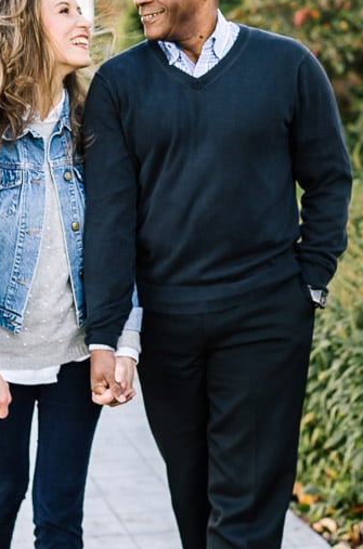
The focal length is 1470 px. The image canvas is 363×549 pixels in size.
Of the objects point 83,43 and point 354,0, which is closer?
point 83,43

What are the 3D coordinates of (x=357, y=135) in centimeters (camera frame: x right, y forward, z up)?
(102, 861, 81)

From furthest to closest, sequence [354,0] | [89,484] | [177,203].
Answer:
[354,0] > [89,484] > [177,203]

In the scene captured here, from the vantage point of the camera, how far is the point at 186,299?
3509 millimetres

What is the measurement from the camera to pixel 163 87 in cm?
347

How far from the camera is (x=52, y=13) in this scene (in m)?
3.51

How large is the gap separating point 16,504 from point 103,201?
34.6 inches

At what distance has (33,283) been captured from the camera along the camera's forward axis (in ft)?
11.7

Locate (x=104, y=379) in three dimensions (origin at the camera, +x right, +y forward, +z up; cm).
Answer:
(-18, 349, -25)

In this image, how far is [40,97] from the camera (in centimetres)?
356

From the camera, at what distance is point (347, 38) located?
8.48 m

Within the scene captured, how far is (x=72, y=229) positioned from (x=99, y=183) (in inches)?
5.9

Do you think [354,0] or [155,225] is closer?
[155,225]

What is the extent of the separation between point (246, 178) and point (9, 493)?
1029mm

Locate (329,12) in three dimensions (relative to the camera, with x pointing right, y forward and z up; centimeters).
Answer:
(87, 867, 154)

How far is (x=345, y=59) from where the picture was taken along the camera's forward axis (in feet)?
28.7

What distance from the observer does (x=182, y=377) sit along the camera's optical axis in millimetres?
3591

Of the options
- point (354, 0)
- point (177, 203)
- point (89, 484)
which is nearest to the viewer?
point (177, 203)

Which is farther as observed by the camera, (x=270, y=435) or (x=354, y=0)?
(x=354, y=0)

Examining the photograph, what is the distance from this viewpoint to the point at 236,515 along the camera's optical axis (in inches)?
142

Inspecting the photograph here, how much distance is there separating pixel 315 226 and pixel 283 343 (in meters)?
0.30

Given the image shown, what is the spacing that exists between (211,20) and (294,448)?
1.07 metres

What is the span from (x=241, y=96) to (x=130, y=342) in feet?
2.10
